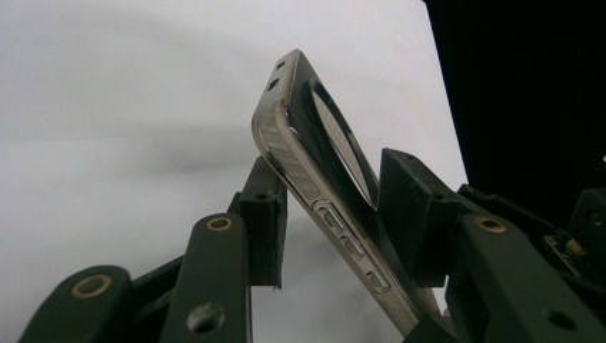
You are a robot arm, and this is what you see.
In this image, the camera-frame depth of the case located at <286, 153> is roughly 78 millimetres.
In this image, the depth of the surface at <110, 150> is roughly 138 millimetres.
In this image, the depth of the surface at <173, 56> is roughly 167 millimetres.
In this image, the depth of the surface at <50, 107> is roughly 125 millimetres.
